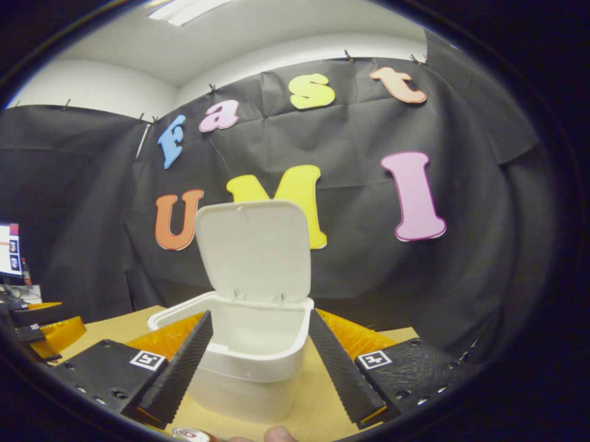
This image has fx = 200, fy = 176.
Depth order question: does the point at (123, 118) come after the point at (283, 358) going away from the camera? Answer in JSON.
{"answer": true}

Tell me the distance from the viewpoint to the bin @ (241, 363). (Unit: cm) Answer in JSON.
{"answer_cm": 14.3}

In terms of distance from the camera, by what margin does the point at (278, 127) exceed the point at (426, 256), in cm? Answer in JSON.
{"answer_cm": 20.8}

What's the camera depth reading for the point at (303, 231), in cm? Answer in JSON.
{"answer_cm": 31.1}

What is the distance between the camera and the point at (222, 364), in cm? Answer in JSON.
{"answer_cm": 15.0}

